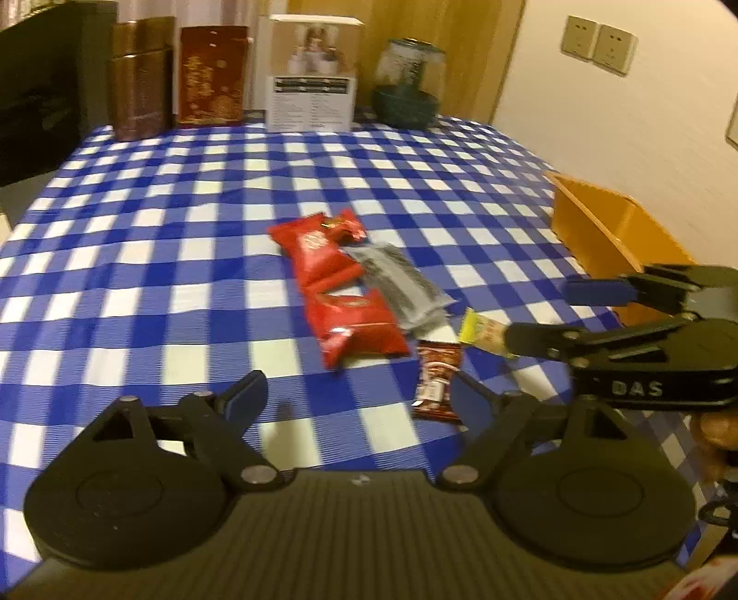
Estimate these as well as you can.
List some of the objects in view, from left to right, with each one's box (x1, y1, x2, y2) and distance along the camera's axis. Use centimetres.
1. brown metallic canister: [108, 16, 175, 141]; 34.6 cm
2. brown candy wrapper: [178, 26, 248, 126]; 39.0 cm
3. white cardboard box: [265, 15, 363, 132]; 44.1 cm
4. red snack packet: [268, 213, 363, 294]; 24.5 cm
5. red snack packet: [305, 289, 410, 369]; 19.4 cm
6. silver plastic packet: [343, 243, 456, 331]; 22.9 cm
7. brown candy wrapper: [411, 341, 463, 423]; 20.4 cm
8. yellow candy packet: [458, 308, 516, 358]; 22.6 cm
9. orange box: [545, 172, 695, 325]; 26.7 cm

